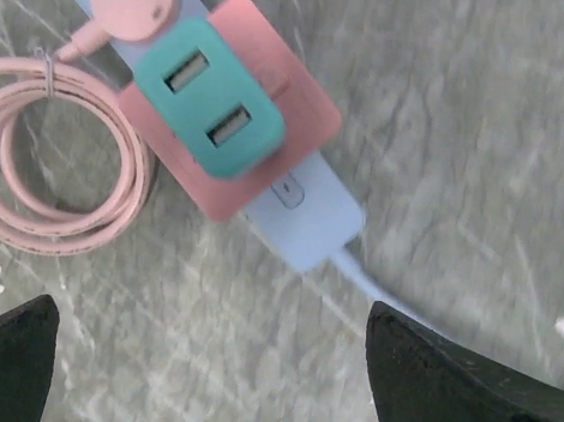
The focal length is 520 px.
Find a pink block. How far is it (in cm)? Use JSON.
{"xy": [221, 196], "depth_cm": 18.5}
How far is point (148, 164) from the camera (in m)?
0.257
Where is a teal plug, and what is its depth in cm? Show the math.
Pixel: (203, 92)
Opposite edges: (160, 39), (259, 161)
Apparent size = √((259 − 160)² + (161 − 39)²) = 157 px
True size ≈ 4.1 cm
Depth = focal length × true size / apparent size = 520 × 4.1 / 157 = 13.6 cm
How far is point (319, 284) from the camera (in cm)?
27.7
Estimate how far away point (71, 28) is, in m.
0.263
